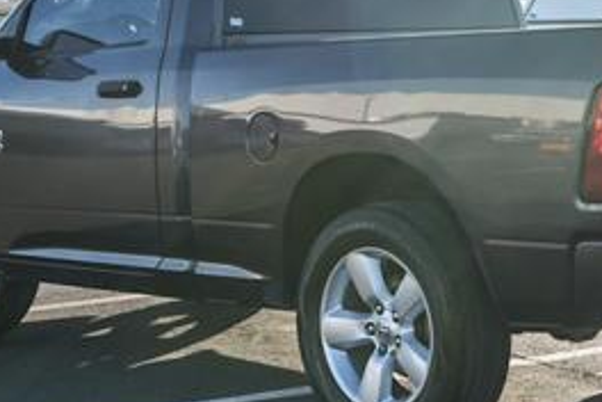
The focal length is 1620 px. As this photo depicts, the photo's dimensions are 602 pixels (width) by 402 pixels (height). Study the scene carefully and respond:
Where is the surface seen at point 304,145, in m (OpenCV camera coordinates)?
(0.01, -0.20, 5.78)

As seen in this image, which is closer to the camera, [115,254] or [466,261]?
[466,261]

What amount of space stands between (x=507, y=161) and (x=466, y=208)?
25 cm

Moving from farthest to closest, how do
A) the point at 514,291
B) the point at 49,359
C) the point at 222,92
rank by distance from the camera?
the point at 49,359
the point at 222,92
the point at 514,291

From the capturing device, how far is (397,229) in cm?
546

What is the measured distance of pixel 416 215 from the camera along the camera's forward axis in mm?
5491

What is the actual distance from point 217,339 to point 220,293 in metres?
1.62

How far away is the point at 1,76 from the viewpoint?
7239 millimetres

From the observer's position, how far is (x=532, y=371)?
22.9ft

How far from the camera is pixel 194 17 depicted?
6.37 meters

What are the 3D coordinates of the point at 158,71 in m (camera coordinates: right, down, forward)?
(-0.55, -0.50, 6.39)

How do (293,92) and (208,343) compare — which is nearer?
(293,92)

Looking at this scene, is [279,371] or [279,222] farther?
[279,371]

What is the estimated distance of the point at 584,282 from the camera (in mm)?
4972

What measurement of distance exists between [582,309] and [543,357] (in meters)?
2.29

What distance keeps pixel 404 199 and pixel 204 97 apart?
3.07 feet

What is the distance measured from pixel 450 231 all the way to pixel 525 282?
41 centimetres

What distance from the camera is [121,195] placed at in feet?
21.7

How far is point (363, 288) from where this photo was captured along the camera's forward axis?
567 cm

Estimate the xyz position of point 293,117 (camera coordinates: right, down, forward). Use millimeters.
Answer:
(-28, -298, 5816)

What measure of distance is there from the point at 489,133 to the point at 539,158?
0.22 metres

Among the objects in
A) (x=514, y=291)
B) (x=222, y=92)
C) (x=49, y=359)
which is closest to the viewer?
(x=514, y=291)

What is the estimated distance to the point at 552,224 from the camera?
5023 millimetres
